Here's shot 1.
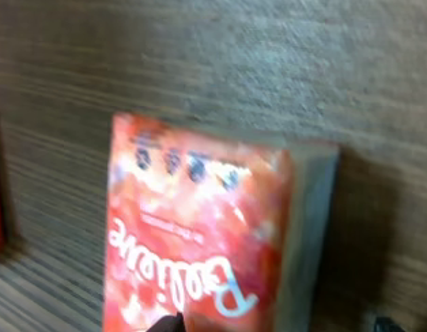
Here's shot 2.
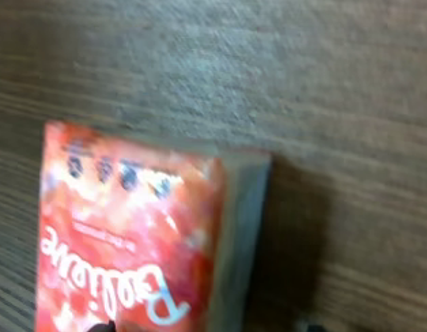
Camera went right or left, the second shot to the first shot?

Left

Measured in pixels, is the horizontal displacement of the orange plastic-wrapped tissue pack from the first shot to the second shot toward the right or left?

Left

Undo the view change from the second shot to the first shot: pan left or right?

Right

